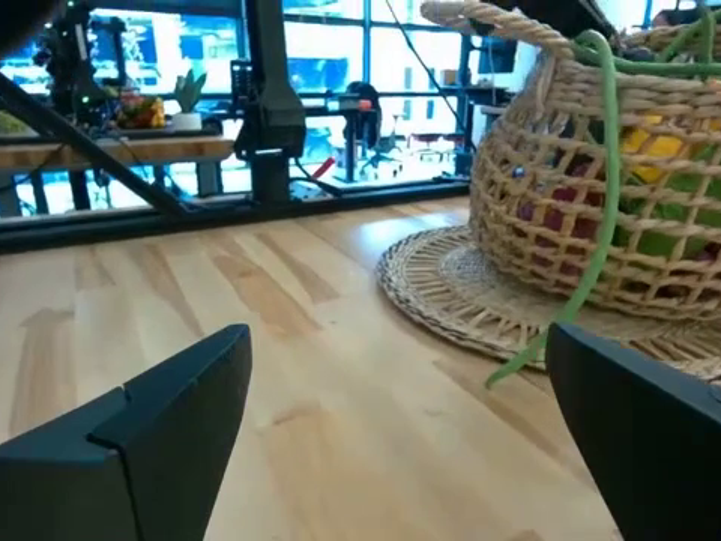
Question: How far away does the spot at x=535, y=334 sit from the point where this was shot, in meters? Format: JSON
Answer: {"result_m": 0.384}

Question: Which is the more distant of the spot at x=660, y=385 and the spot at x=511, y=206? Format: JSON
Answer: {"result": "spot at x=511, y=206"}

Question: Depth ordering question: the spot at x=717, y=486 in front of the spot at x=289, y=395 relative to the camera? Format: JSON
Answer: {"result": true}

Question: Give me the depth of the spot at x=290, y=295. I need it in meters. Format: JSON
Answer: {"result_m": 0.462}

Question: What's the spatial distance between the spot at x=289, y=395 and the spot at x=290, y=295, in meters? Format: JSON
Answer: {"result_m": 0.158}

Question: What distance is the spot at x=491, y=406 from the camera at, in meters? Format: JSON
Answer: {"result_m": 0.304}

